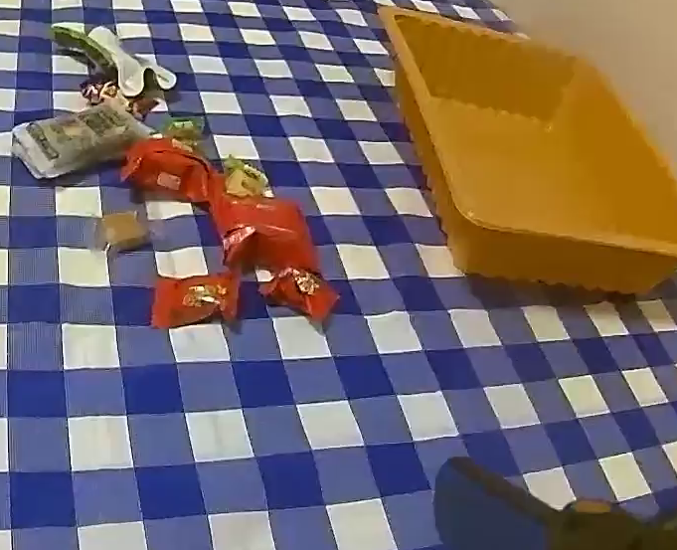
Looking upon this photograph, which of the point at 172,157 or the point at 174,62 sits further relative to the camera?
the point at 174,62

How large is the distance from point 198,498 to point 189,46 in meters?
0.400

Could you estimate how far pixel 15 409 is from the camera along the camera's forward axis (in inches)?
12.02

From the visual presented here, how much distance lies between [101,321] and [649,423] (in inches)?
12.70

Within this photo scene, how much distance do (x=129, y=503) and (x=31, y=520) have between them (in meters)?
0.042

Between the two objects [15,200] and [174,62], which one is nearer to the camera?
[15,200]

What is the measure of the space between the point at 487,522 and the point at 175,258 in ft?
1.027

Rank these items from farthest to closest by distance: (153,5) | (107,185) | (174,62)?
1. (153,5)
2. (174,62)
3. (107,185)

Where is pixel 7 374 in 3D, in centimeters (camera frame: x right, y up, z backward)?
(-15.2, -4.7, -31.7)

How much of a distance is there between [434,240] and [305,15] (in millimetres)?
311

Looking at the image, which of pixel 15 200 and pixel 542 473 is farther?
pixel 15 200

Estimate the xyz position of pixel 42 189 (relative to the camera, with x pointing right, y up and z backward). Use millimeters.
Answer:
(-175, 52, -415)

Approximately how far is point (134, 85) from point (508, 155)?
0.982 feet

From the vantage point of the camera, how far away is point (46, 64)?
0.513m

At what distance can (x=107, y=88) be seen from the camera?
48.7cm

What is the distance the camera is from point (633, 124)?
56.0cm

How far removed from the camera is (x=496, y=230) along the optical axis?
1.327 feet

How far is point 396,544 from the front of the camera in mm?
316

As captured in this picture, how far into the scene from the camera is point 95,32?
0.530 m

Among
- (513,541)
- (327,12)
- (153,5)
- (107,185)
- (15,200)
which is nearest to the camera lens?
(513,541)

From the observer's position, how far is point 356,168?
51.6cm

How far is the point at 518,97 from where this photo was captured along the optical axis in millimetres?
634

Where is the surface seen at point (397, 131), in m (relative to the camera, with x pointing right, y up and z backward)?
(0.047, 0.110, -0.566)
